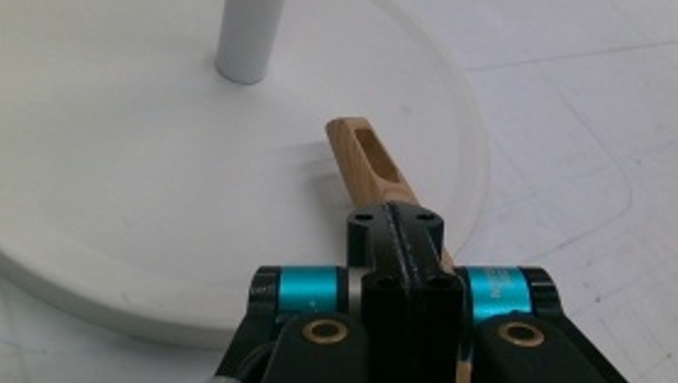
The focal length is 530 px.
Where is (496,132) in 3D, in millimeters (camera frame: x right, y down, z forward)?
(73, -27, 249)

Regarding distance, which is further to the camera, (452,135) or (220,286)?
(452,135)

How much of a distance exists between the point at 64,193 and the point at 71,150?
0.052ft

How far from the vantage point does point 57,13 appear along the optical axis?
0.186 metres

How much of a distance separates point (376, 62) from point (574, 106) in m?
0.125

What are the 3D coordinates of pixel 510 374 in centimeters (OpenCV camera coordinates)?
(2.0, 2.1, 6.0)

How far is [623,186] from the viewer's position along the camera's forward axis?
25.8cm

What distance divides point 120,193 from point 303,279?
0.092 metres

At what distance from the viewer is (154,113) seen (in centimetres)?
17.4

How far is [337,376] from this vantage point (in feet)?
0.193

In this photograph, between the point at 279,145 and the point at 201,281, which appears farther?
the point at 279,145

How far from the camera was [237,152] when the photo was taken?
0.176m

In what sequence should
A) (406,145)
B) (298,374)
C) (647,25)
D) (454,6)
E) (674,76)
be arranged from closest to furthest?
1. (298,374)
2. (406,145)
3. (454,6)
4. (674,76)
5. (647,25)

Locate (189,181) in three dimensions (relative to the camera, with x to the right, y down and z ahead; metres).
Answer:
(-0.046, -0.003, 0.163)

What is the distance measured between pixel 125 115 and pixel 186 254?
53mm

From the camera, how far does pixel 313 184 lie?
178mm

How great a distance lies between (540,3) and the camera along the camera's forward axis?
348 mm

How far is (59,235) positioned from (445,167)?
13.4 cm

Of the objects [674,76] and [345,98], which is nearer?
[345,98]

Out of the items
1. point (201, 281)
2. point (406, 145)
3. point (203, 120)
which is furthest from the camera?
point (406, 145)

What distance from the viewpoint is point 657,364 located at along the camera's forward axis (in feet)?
0.645

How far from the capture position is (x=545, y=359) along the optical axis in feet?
0.204

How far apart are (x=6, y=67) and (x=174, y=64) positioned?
51mm
